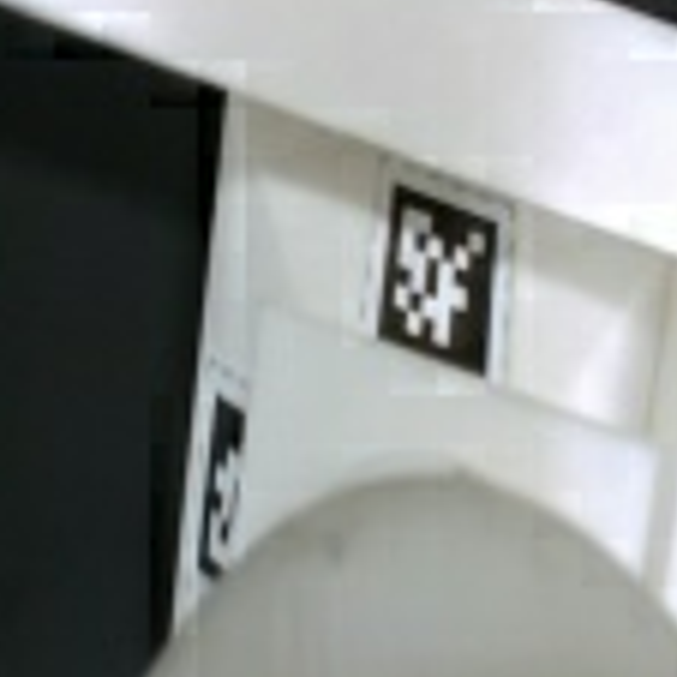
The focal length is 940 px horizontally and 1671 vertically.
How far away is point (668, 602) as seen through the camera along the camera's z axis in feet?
0.554

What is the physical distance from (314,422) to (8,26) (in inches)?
3.58

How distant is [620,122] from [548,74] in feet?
0.044

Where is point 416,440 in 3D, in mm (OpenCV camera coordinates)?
(11, 8, 137)

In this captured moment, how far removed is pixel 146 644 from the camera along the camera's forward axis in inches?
7.86

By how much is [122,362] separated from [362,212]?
54 mm

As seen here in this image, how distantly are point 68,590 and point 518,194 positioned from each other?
0.342ft

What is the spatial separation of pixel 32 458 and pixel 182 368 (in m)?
0.033

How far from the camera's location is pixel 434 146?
0.527 ft

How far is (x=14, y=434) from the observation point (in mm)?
196

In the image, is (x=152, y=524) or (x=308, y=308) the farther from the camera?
(x=152, y=524)

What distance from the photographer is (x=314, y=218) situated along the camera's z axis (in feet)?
0.584

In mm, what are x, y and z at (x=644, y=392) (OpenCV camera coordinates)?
(59, 6, 182)

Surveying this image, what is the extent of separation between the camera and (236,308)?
182 millimetres

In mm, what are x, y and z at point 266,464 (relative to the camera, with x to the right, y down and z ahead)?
(-10, 10, 135)

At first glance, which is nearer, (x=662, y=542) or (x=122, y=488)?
(x=662, y=542)

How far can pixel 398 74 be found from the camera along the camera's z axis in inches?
6.25

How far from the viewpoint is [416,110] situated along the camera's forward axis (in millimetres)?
160

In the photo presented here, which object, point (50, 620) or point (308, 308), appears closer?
point (308, 308)

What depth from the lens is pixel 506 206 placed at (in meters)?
0.178

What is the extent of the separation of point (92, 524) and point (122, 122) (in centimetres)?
4.7
